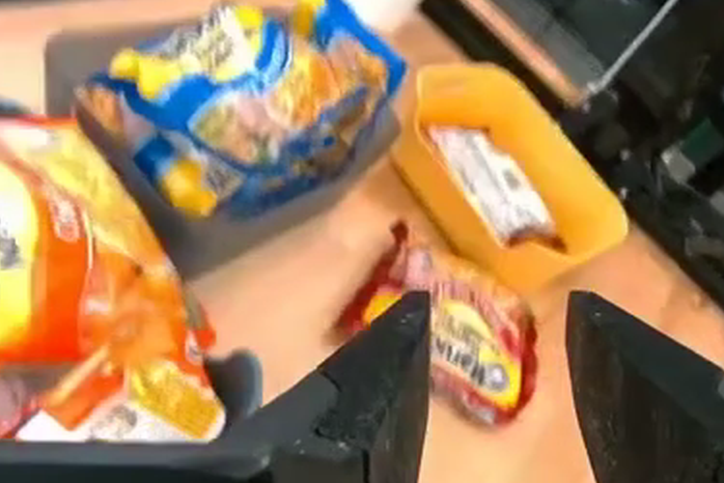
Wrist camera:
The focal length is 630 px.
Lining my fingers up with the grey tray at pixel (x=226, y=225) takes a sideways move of 5 inches left.
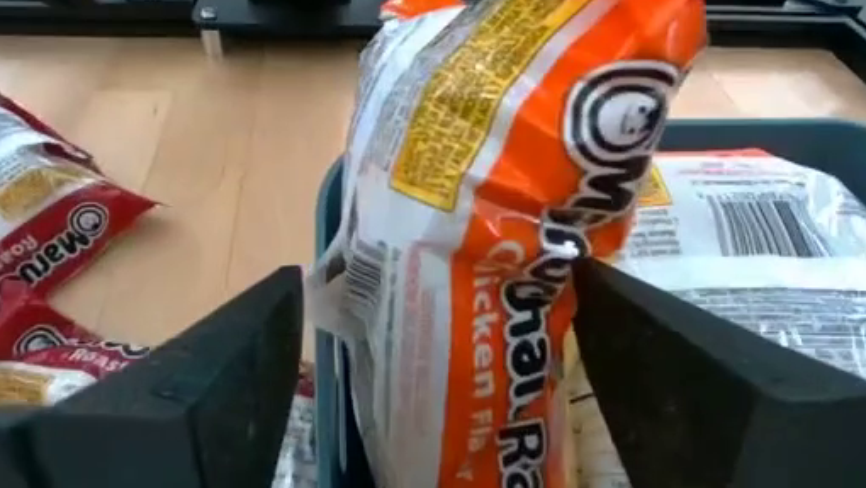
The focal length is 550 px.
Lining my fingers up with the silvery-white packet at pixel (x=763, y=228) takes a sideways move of 4 inches right.
